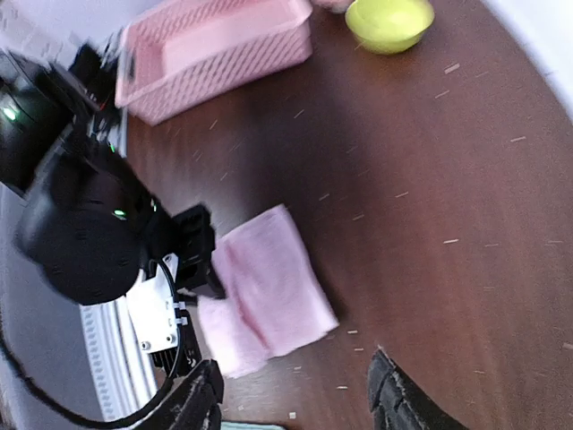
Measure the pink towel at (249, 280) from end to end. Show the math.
True span ≈ 15.4 cm
Endpoints: (228, 233), (282, 355)
Span in the image = √((282 - 228)² + (355 - 233)²) = 133 px
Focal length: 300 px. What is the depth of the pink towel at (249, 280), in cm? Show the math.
Depth = focal length · true span / span in the image = 300 · 15.4 / 133 = 34.7 cm
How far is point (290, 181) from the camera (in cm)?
37.0
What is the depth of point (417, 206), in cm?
33.1
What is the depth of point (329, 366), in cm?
30.8
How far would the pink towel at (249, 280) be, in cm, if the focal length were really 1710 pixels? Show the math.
Depth = focal length · true span / span in the image = 1710 · 15.4 / 133 = 198.0 cm
